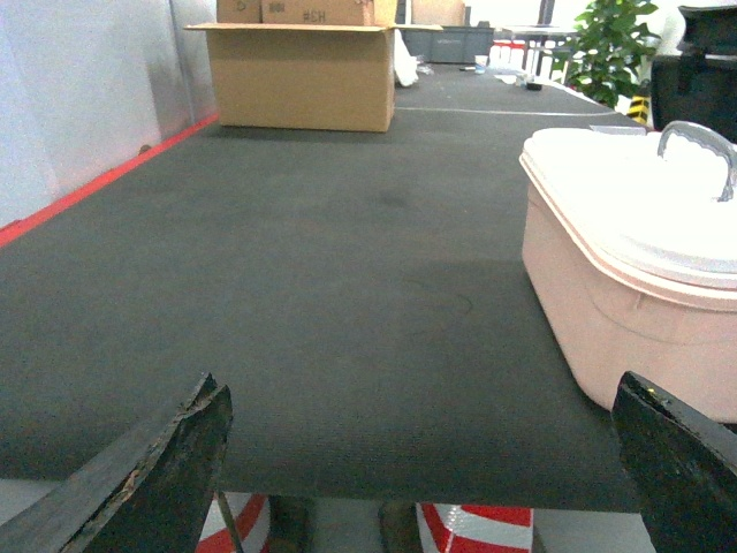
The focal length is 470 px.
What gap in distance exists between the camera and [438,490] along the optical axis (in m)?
0.360

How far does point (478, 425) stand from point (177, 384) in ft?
0.852

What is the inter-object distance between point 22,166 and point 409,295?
647 mm

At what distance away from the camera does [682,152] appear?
0.436m

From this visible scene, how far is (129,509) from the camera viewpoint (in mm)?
66

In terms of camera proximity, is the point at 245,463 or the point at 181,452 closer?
the point at 181,452

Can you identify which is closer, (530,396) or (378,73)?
(530,396)

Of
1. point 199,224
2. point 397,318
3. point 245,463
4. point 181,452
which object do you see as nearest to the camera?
point 181,452

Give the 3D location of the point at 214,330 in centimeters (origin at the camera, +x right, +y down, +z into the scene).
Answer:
(-16.6, 4.2, 47.6)

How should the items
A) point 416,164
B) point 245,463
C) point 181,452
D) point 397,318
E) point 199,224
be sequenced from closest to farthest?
point 181,452
point 245,463
point 397,318
point 199,224
point 416,164

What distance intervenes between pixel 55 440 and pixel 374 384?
26.1 cm

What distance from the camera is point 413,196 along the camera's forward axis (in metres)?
0.814

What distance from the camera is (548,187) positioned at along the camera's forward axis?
42.5cm

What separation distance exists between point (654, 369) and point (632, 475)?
0.276m

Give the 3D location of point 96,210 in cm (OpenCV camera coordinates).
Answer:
(-45.3, -12.7, 74.6)

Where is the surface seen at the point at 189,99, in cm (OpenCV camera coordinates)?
(-51.2, -51.6, 126.1)

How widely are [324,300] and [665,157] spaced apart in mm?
376

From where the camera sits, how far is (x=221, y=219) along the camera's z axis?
722 millimetres

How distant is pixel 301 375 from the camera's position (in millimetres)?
422

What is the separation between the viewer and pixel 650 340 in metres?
0.315

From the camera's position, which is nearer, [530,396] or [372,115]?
[530,396]

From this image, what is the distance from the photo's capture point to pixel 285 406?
393mm

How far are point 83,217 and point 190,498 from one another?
30.73 inches
